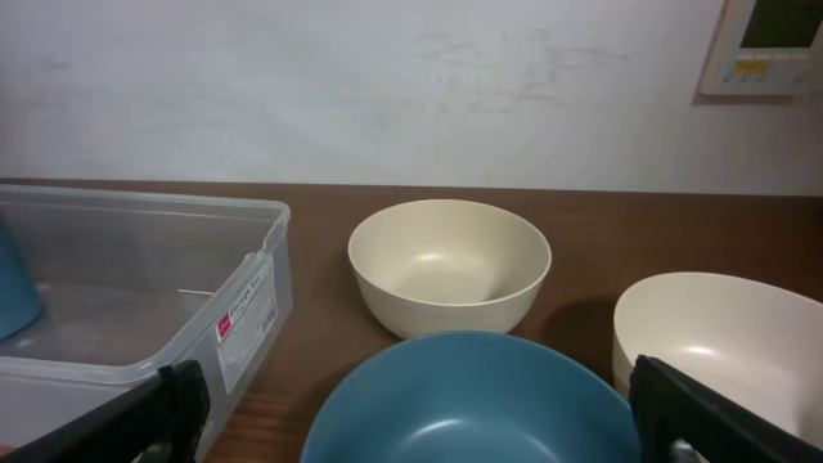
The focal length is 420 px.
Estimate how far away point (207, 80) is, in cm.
58.1
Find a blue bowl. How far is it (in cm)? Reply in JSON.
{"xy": [467, 396], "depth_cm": 26.4}
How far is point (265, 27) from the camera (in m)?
0.544
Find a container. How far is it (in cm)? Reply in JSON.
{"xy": [158, 268], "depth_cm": 38.9}
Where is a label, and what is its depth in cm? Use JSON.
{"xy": [244, 326], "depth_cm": 28.0}
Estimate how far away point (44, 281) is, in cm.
40.9
